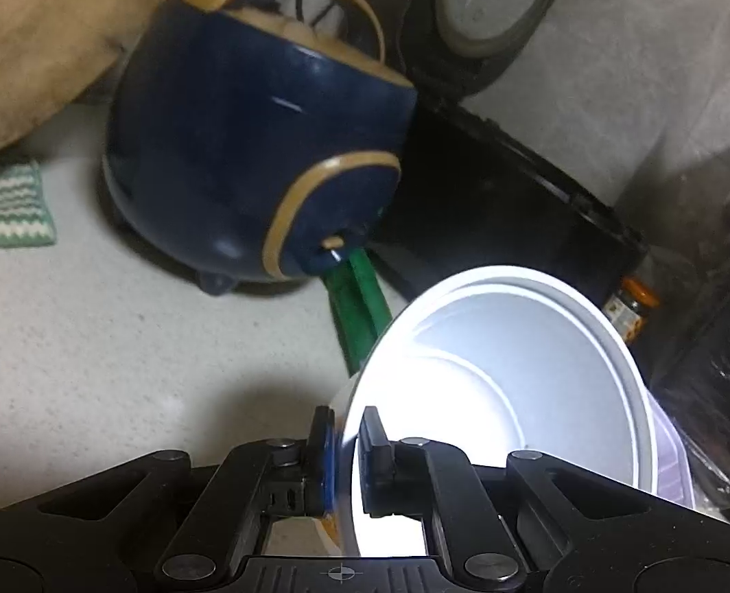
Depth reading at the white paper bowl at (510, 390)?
Approx. 22.0cm
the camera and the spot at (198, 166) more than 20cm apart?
Yep
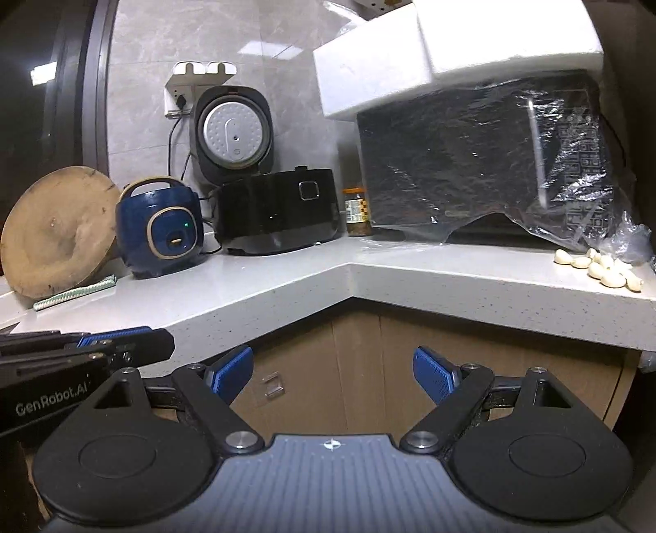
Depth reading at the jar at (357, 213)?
Approx. 75.0cm
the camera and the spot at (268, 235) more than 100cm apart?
Nope
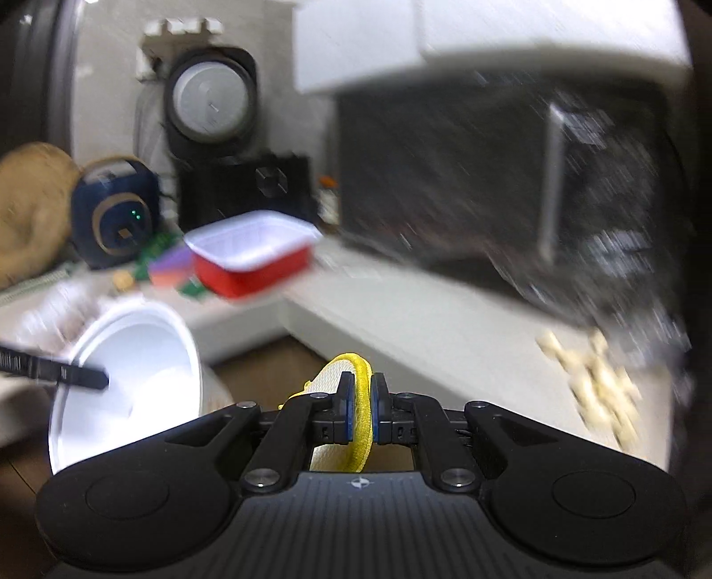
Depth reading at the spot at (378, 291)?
Approx. 42.7cm
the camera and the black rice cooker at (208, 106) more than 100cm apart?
Nope
